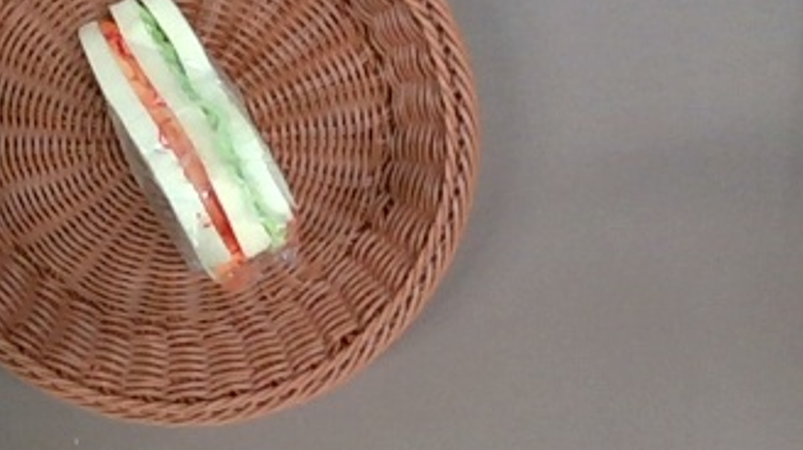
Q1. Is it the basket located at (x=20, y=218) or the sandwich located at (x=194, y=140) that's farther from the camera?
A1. basket

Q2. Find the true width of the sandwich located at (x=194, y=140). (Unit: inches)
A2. 2.1

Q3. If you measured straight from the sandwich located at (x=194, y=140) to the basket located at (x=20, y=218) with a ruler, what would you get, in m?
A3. 0.144

